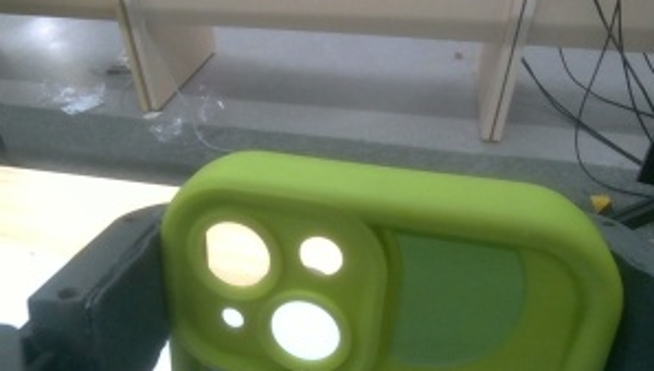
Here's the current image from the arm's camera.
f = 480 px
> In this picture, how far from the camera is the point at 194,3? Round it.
approx. 146 centimetres
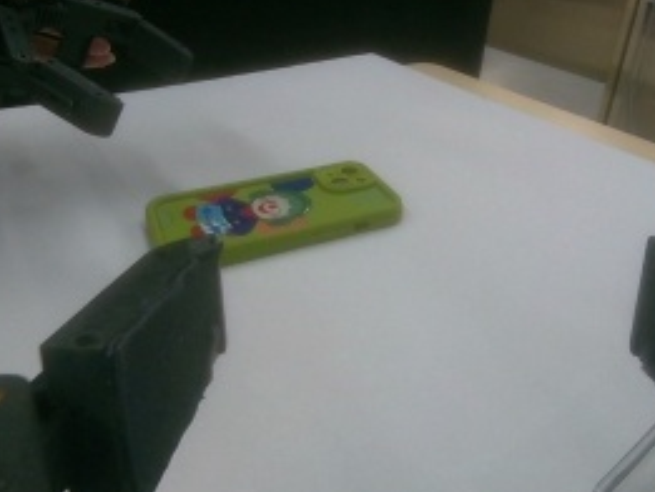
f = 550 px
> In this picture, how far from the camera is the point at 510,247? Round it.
approx. 33 centimetres
